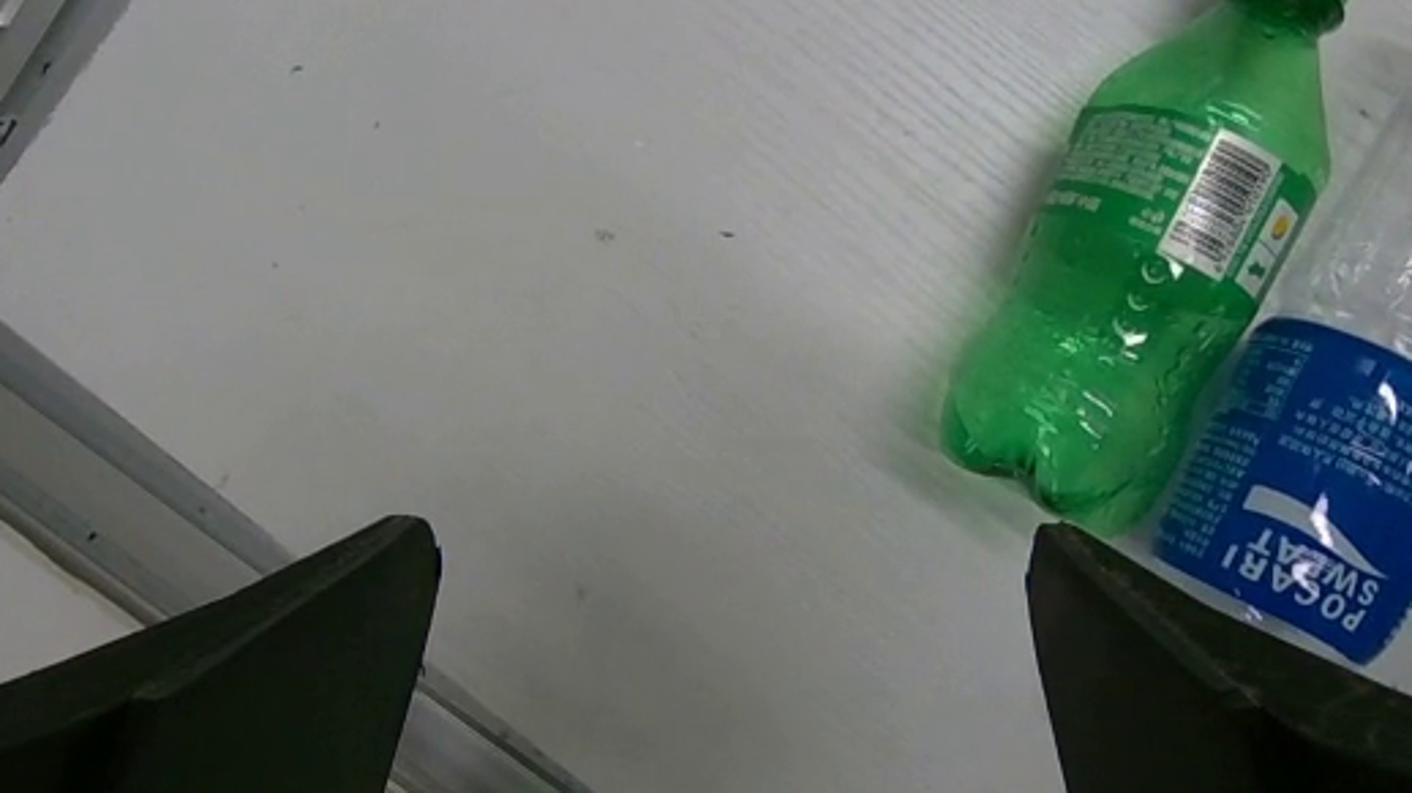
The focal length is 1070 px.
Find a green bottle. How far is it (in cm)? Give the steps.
Position in the image: (1195, 170)
Edge pixels: (1070, 152), (1282, 258)
Size in pixels = √((1282 − 1070)² + (258 − 152)²) = 237 px
True size ≈ 5.6 cm
Distance = focal length × true size ÷ size in pixels = 1070 × 5.6 ÷ 237 = 25.3 cm
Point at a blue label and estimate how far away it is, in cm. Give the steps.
Position in the image: (1345, 461)
Edge pixels: (1265, 611), (1399, 358)
Size in pixels = √((1399 − 1265)² + (611 − 358)²) = 286 px
True size ≈ 6.7 cm
Distance = focal length × true size ÷ size in pixels = 1070 × 6.7 ÷ 286 = 25.1 cm
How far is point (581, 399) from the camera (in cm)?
31.4
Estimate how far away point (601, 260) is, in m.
0.311
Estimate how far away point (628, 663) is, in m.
0.320
